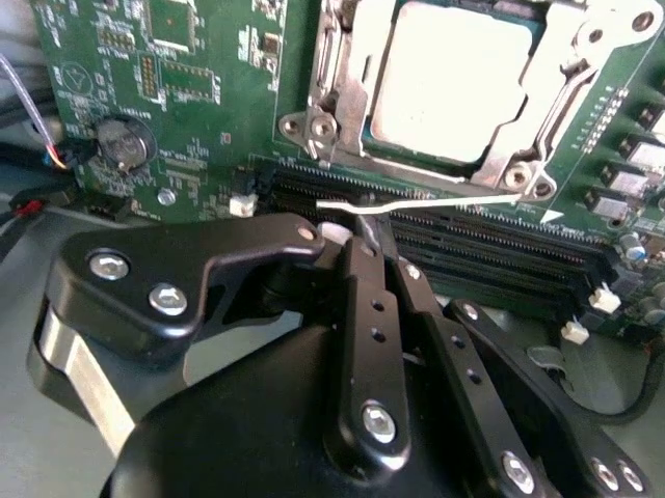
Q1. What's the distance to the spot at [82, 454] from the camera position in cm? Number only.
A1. 11.6

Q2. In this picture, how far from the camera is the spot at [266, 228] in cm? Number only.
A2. 10.7

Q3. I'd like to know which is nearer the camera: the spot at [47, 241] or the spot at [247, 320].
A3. spot at [247, 320]

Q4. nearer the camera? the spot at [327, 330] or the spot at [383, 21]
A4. spot at [327, 330]

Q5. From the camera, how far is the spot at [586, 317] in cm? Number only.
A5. 15.8

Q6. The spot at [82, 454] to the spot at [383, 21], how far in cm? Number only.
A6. 15.2

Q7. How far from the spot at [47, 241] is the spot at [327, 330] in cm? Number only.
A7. 15.1

